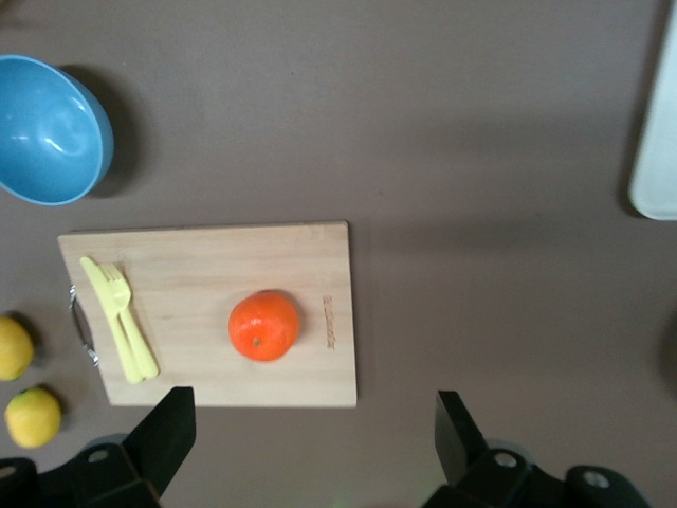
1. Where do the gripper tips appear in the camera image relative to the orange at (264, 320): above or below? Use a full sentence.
In the camera image, the gripper tips are below the orange at (264, 320).
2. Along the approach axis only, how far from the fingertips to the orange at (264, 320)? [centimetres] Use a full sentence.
The forward offset of the orange at (264, 320) from the gripper's fingertips along the gripper's axis is 26.0 centimetres.
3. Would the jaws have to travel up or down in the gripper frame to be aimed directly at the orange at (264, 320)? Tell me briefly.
Go down.
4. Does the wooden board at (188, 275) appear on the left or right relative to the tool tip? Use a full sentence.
Compared with the jaws, the wooden board at (188, 275) is off to the left.
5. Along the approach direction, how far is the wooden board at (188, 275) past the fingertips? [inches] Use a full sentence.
Along the tool axis, the wooden board at (188, 275) sits beyond the tool tip by 12.2 inches.
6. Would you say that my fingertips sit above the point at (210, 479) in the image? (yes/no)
Yes.
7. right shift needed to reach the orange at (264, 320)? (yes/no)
no
